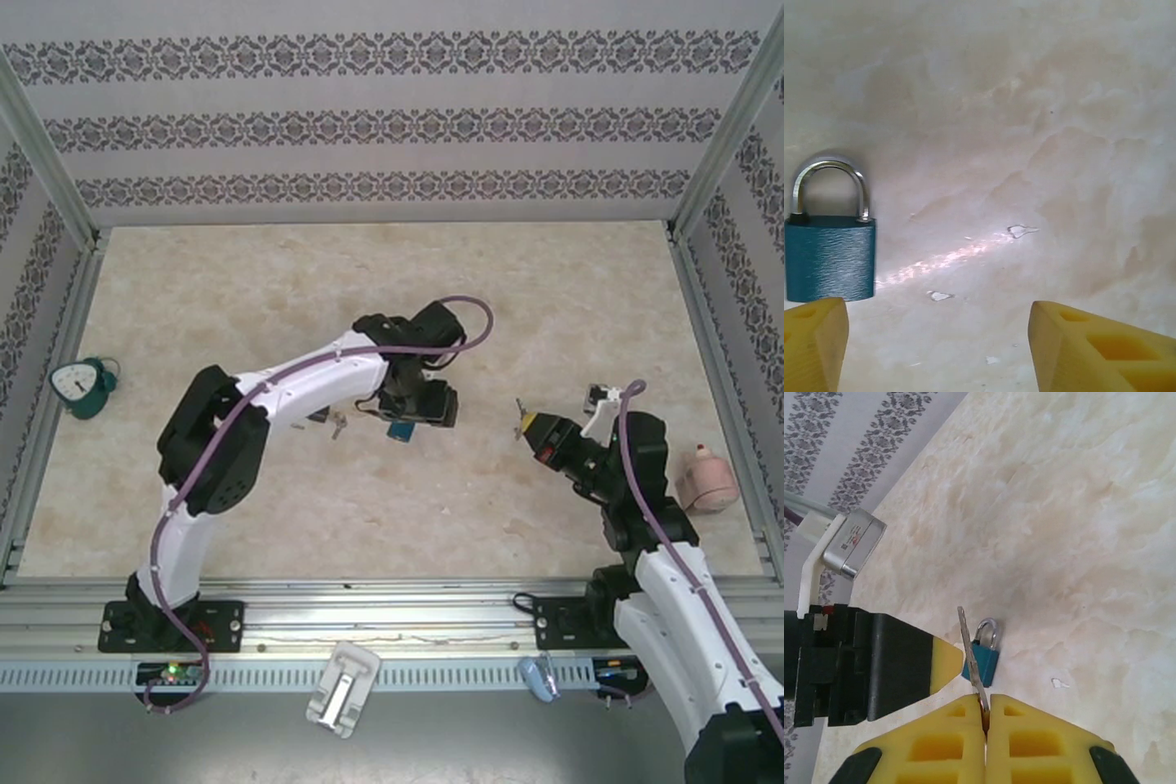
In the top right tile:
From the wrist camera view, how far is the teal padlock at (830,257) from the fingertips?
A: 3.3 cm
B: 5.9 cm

B

